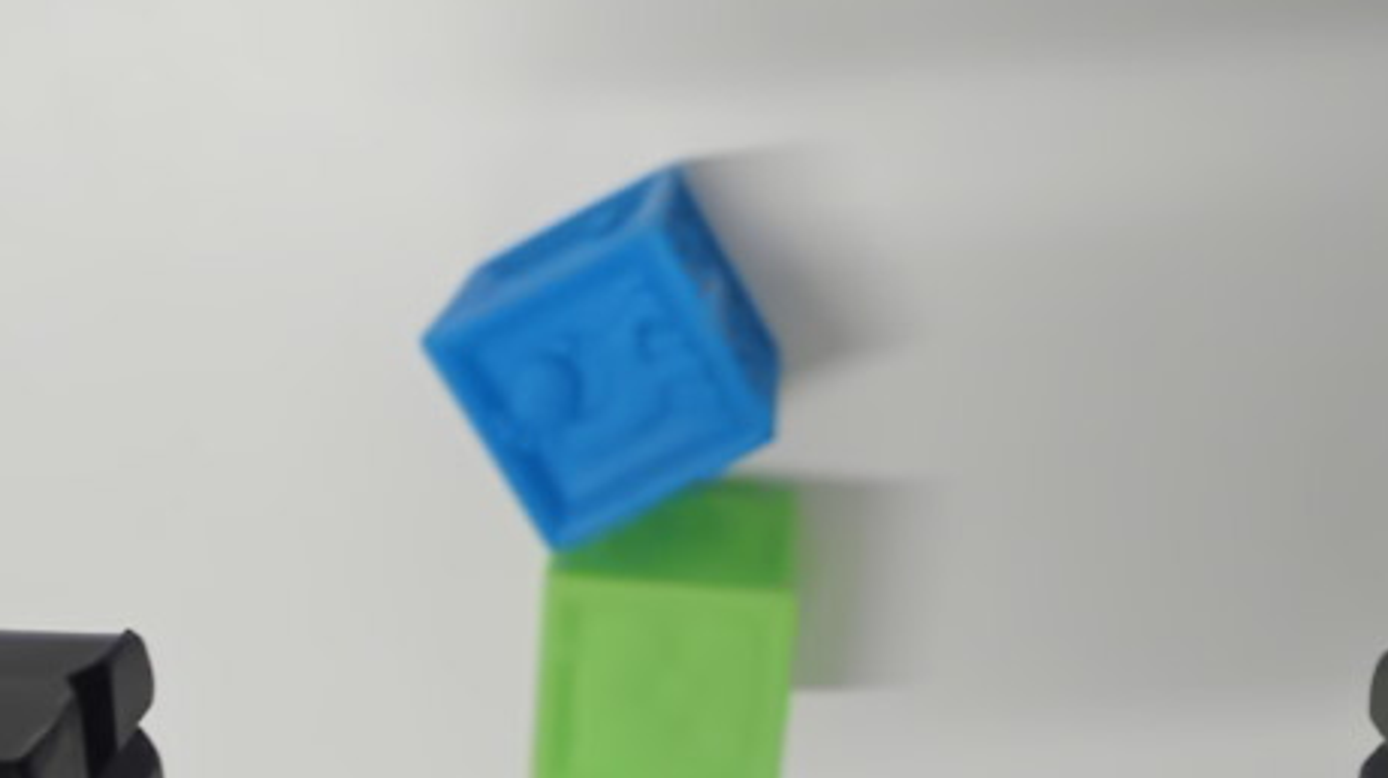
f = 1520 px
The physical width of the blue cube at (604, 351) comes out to 6.5 cm.
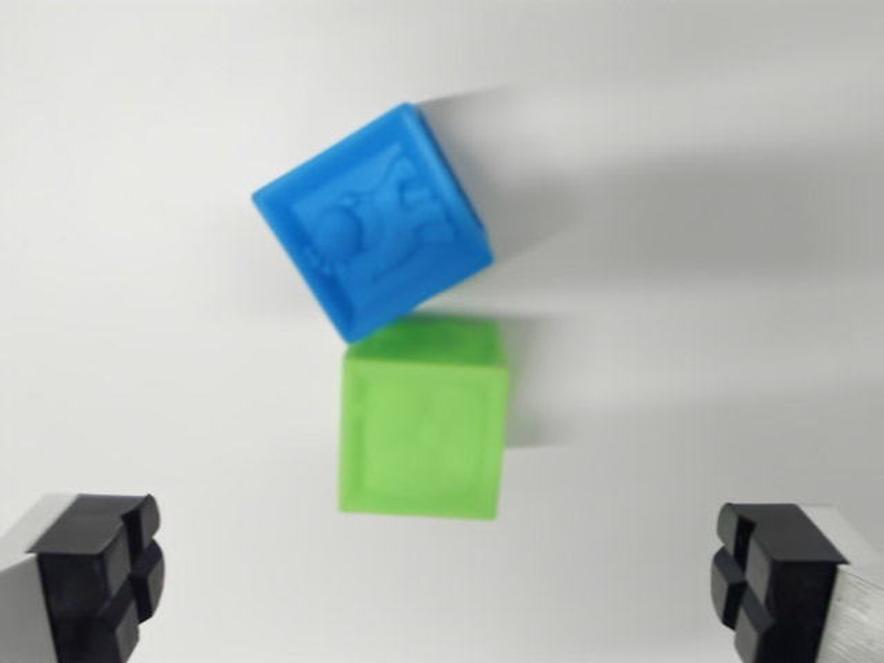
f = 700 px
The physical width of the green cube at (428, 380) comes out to 5.2 cm.
